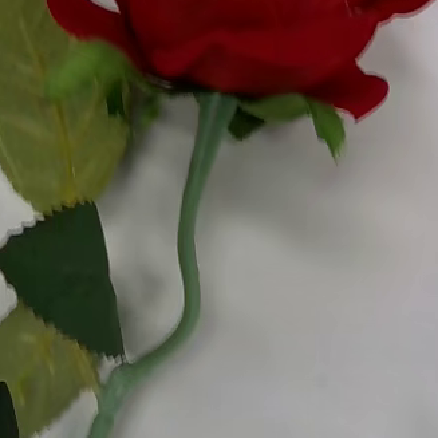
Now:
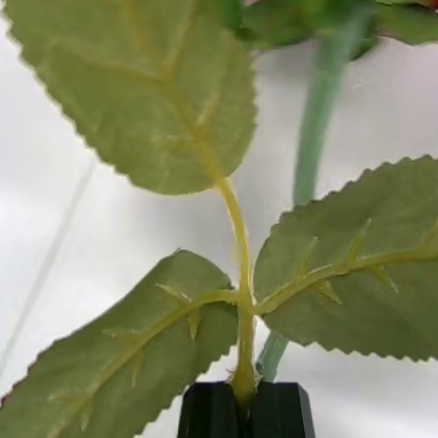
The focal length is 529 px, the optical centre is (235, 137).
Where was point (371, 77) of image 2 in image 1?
hidden
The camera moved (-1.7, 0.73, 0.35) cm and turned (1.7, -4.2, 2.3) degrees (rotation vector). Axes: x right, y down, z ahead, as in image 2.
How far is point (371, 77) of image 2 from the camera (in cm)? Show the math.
In image 1: hidden, so can't triangulate
Estimated depth ~ 15.5 cm
